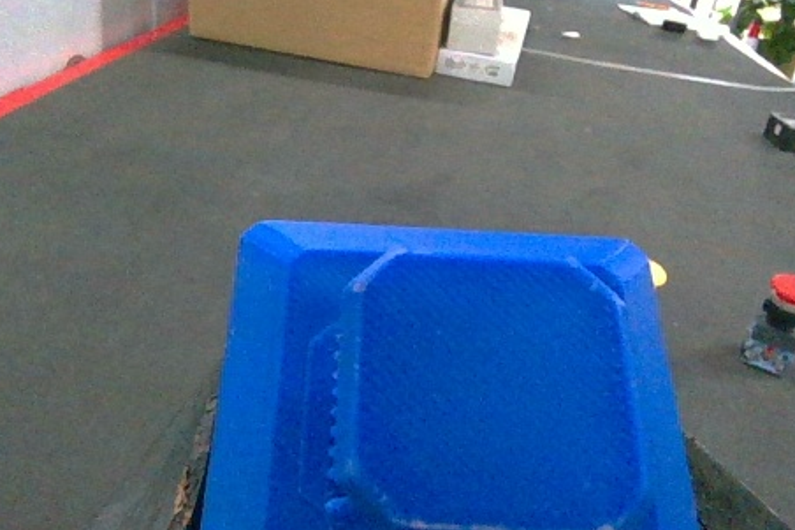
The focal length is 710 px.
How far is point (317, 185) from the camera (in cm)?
83.8
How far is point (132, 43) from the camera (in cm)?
128.1
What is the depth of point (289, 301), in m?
0.069
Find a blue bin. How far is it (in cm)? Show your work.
Position in the image: (449, 449)
Opposite edges: (217, 426), (678, 426)
Size in the image = 678 - 217 = 461 px
Actual size ≈ 4.5 cm
Depth = focal length · actual size / size in the image = 710 · 4.5 / 461 = 6.9 cm
